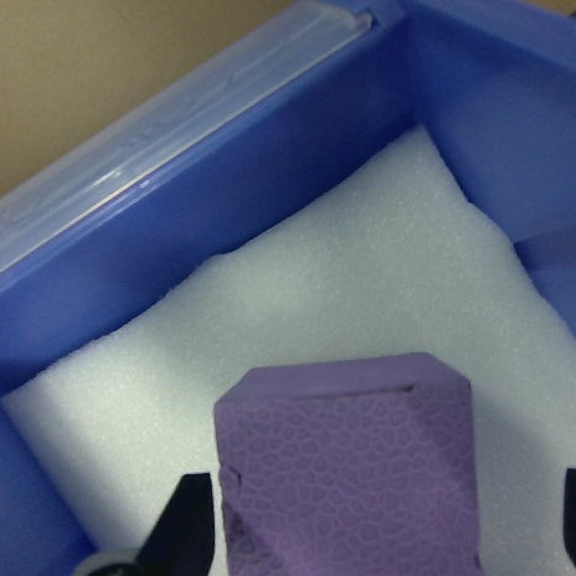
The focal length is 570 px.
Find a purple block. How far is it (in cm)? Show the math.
Position in the image: (349, 466)
Endpoints: (219, 482), (474, 462)
Span in the image = √((474 − 219)² + (482 − 462)²) = 256 px
Actual span ≈ 6.3 cm
Distance from the camera = focal length × actual span ÷ span in the image = 570 × 6.3 ÷ 256 = 14.0 cm
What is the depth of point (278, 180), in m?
0.184
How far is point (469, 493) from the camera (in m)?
0.140
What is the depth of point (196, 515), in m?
0.126
